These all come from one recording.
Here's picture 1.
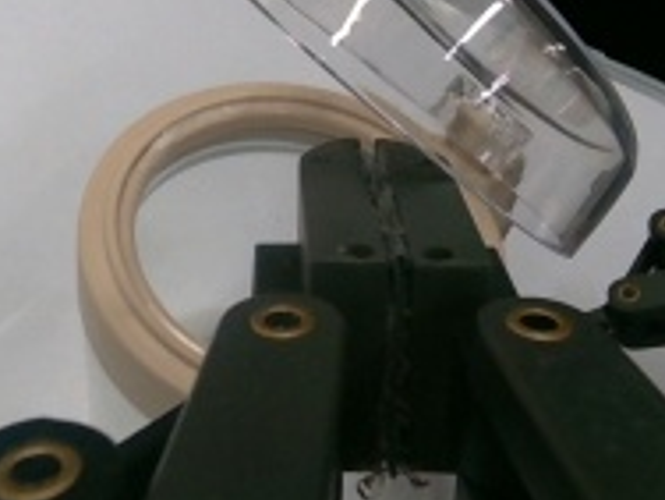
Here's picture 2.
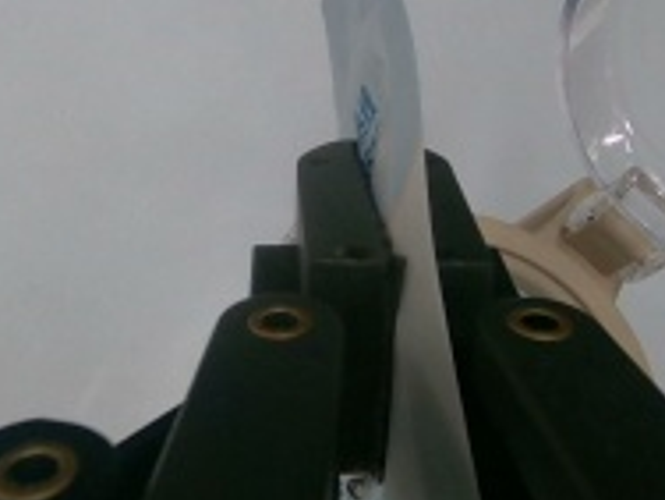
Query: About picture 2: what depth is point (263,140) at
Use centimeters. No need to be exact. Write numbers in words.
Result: Twenty-five centimetres
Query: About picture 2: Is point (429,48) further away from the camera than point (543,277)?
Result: Yes
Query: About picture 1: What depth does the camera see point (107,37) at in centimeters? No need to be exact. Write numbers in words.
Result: Thirty centimetres
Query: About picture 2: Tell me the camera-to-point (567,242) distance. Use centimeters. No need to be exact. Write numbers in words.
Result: Fifteen centimetres
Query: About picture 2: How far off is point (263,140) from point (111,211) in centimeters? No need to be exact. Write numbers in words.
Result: Five centimetres
